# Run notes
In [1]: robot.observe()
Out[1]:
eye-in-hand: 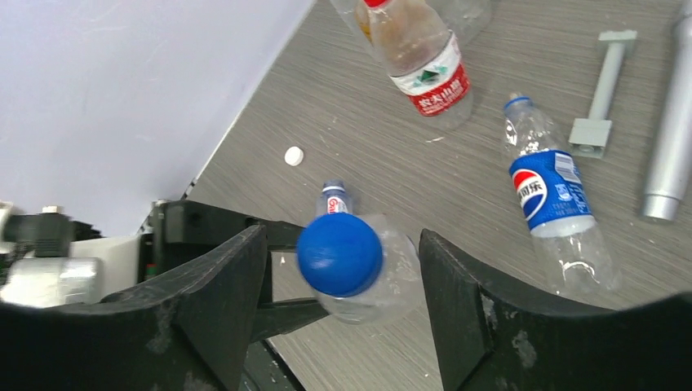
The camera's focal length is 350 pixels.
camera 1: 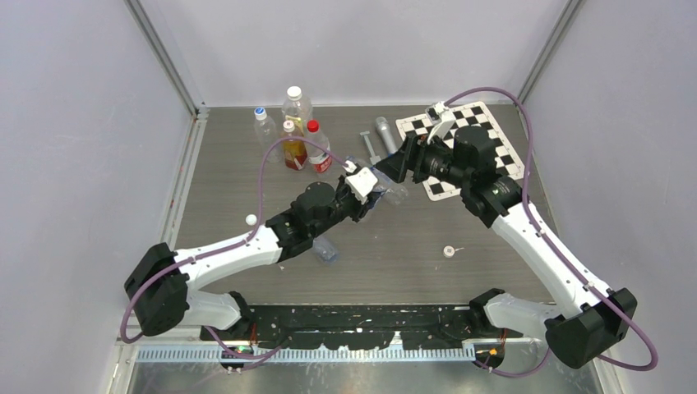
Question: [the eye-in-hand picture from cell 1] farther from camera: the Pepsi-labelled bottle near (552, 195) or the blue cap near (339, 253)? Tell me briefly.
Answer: Looks like the Pepsi-labelled bottle.

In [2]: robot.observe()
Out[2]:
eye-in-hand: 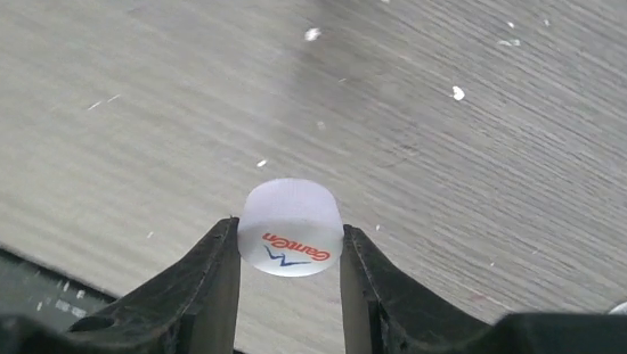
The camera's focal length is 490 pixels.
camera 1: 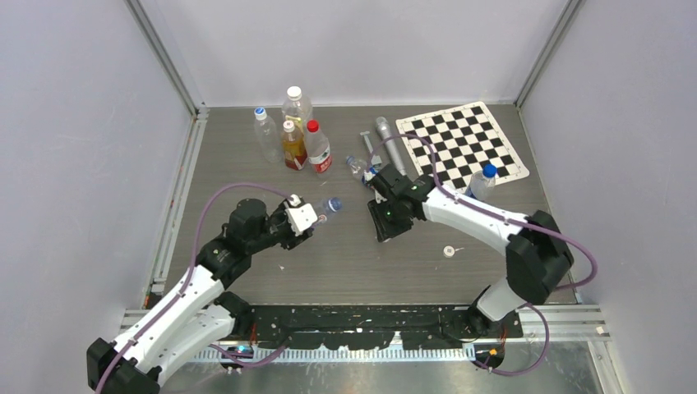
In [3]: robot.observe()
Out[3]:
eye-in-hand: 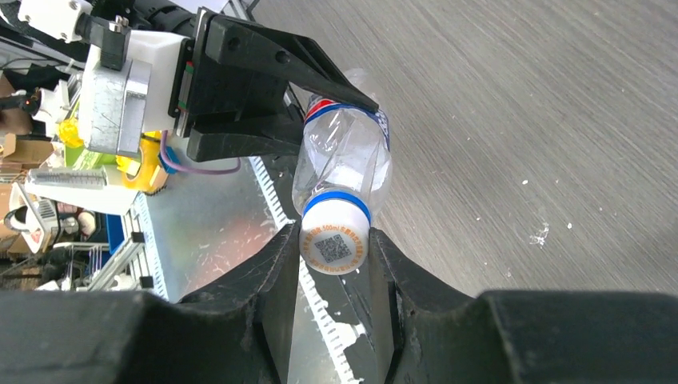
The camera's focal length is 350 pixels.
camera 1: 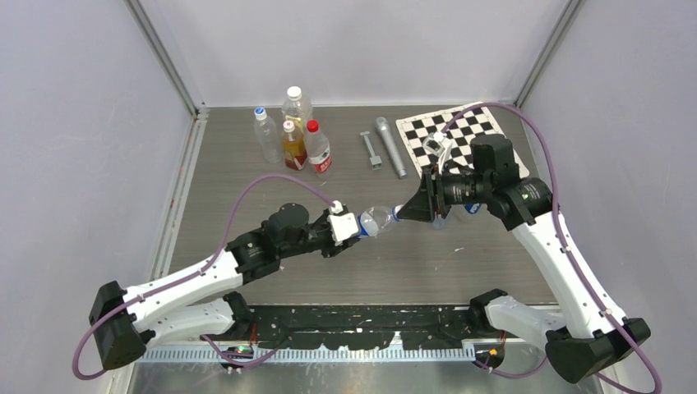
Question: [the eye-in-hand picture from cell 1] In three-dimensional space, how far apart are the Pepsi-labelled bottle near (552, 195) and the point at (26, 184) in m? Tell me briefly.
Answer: Approximately 0.819 m.

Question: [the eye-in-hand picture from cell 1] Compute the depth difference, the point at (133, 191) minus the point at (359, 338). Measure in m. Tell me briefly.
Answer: Just about 0.309 m.

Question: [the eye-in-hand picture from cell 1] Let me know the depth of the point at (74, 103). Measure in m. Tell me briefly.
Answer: The camera is 0.613 m from the point at (74, 103).

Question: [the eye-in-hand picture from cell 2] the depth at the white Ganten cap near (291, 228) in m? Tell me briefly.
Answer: Somewhere near 0.128 m.

